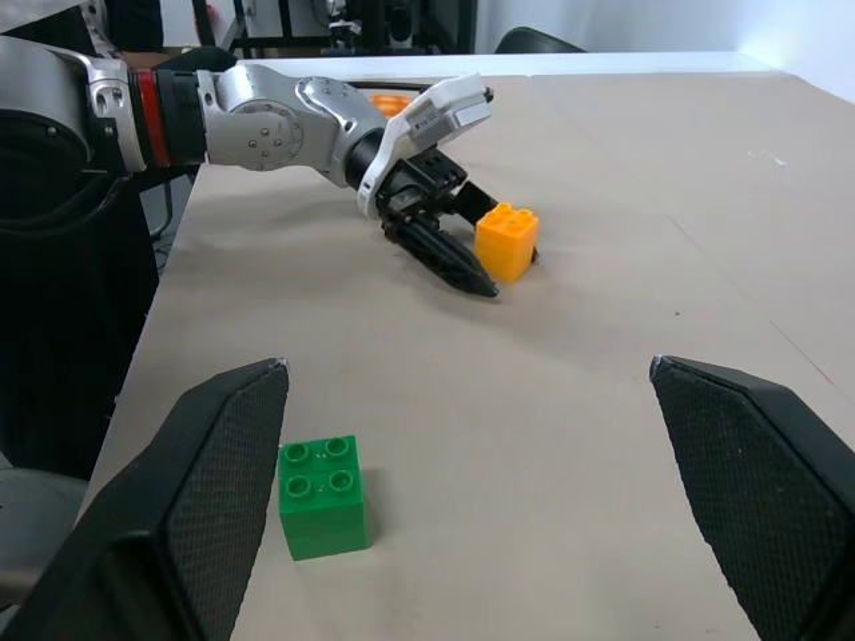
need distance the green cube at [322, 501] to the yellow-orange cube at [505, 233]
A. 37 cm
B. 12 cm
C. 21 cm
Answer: C
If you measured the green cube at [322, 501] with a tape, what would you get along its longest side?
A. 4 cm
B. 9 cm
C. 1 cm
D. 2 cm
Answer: A
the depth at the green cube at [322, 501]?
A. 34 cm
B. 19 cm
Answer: B
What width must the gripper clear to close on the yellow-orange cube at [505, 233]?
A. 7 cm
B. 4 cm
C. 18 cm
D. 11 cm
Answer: B
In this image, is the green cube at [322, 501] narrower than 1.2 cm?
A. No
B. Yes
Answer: A
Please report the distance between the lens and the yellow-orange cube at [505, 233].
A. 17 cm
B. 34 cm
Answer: B
